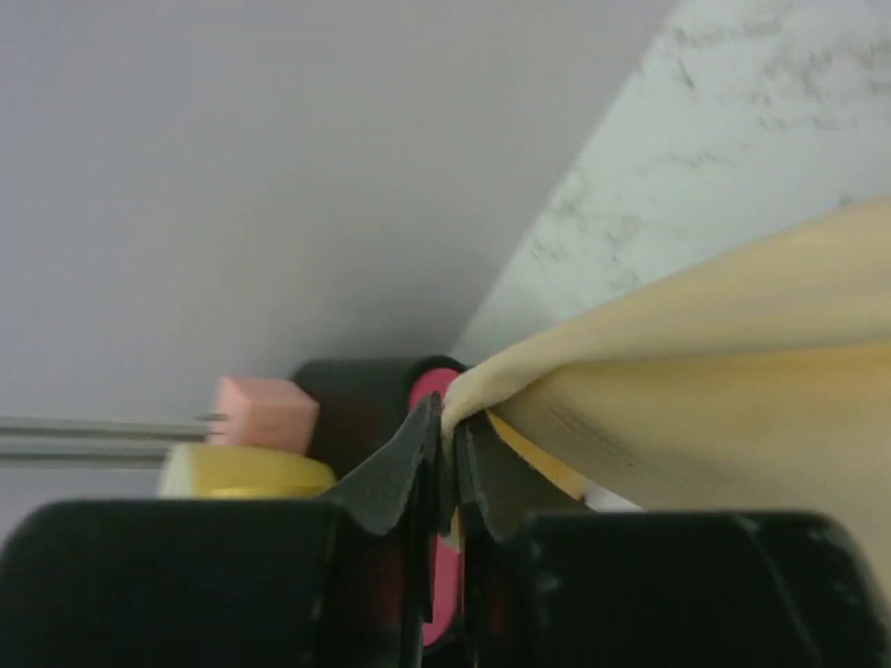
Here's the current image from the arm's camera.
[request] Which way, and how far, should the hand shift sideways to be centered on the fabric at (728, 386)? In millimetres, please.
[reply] For the fabric at (728, 386): 88 millimetres to the right.
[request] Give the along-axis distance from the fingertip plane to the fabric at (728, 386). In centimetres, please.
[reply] It's 1.5 centimetres.
